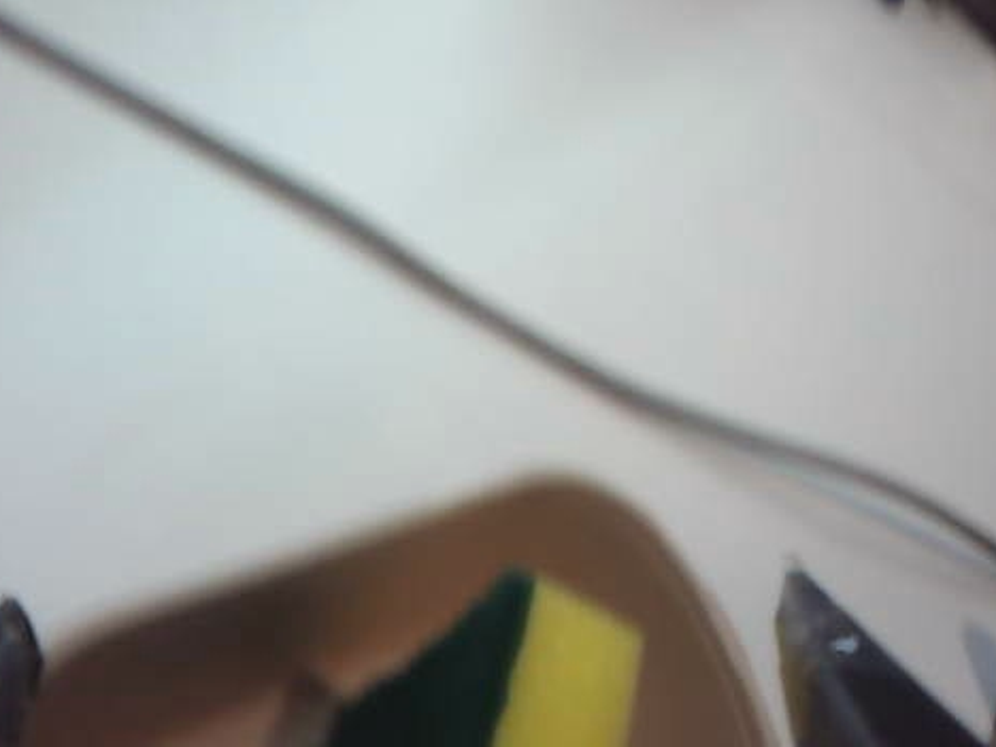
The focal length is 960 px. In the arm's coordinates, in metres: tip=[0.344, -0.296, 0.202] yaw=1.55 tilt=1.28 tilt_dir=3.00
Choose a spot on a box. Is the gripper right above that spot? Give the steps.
Box: pixel (205, 662)
Going straight down, the gripper lands: below the picture
Offset right in the picture ~ -0.001 m
Offset up in the picture ~ 0.043 m
Picture right, in the arm's axes = (cos(yaw), sin(yaw)) = (cos(1.55), sin(1.55)) = (0.021, 1.000)
Picture up, in the arm's axes = (-sin(yaw), cos(yaw)) = (-1.000, 0.021)
Move = offset right * picture right + offset up * picture up = -0.001 * (0.021, 1.000) + 0.043 * (-1.000, 0.021) = (-0.043, 0.000) m
New position = tip + move = (0.344, -0.296) + (-0.043, 0.000) = (0.301, -0.296) m
Distance to move = sqrt((-0.043)**2 + 0.000**2) = 0.043 m
Lined up (within 0.02 m)? 0.043 >= 0.02, so no
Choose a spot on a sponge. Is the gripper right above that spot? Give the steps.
Sponge: pixel (533, 671)
Going straight down, the gripper lands: below the picture
Offset right in the picture ~ 0.047 m
Offset up in the picture ~ 0.025 m
Picture right, in the arm's axes = (cos(yaw), sin(yaw)) = (cos(1.55), sin(1.55)) = (0.021, 1.000)
Picture up, in the arm's axes = (-sin(yaw), cos(yaw)) = (-1.000, 0.021)
Move = offset right * picture right + offset up * picture up = 0.047 * (0.021, 1.000) + 0.025 * (-1.000, 0.021) = (-0.024, 0.048) m
New position = tip + move = (0.344, -0.296) + (-0.024, 0.048) = (0.320, -0.248) m
Distance to move = sqrt((-0.024)**2 + 0.048**2) = 0.054 m
Lined up (within 0.02 m)? 0.054 >= 0.02, so no
